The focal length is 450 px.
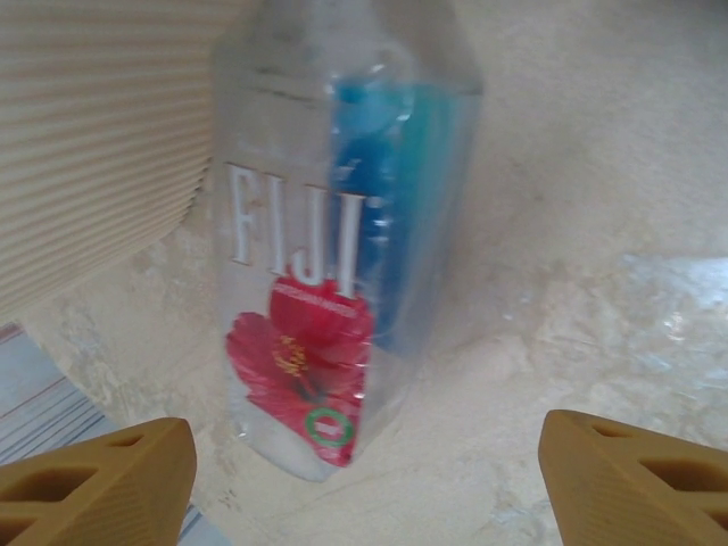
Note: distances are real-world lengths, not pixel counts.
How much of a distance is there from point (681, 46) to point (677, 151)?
0.02m

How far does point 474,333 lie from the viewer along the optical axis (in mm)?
150

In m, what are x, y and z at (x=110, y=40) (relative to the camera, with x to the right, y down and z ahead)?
(-0.059, -0.054, 0.103)

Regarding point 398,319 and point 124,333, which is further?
point 124,333

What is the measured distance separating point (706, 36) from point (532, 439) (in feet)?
0.42

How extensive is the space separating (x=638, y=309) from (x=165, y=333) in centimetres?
21.5

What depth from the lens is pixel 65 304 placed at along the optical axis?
0.883 feet

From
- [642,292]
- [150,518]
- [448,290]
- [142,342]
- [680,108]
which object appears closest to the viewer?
[150,518]

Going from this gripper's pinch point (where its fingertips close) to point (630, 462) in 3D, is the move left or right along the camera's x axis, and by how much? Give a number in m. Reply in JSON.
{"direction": "right", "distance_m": 0.041}

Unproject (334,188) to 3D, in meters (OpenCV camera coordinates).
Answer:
(-0.005, -0.016, 0.086)

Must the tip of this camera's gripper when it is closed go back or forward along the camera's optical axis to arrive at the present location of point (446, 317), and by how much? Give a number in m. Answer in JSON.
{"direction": "forward", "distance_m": 0.059}

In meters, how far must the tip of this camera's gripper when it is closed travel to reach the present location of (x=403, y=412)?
0.09

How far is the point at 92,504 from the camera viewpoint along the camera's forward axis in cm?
6.2

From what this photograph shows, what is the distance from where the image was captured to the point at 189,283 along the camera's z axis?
20.7cm

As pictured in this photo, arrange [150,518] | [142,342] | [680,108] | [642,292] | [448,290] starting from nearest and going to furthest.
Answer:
[150,518] → [680,108] → [642,292] → [448,290] → [142,342]

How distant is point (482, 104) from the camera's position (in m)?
0.12

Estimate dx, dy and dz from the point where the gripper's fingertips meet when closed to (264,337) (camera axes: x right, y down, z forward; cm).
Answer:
(-2.4, -1.8, 1.5)

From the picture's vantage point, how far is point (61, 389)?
0.37 meters

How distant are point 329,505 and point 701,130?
22.9cm

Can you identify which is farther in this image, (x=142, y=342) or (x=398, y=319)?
(x=142, y=342)

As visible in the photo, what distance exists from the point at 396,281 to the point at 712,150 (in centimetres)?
7.9

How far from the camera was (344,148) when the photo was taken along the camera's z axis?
8.3cm

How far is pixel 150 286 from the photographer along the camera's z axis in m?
0.22

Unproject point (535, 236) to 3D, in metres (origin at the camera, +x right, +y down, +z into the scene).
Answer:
(0.051, -0.010, 0.127)

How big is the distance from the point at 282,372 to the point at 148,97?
0.277ft

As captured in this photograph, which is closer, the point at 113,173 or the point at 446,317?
the point at 113,173

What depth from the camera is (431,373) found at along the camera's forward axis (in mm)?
166
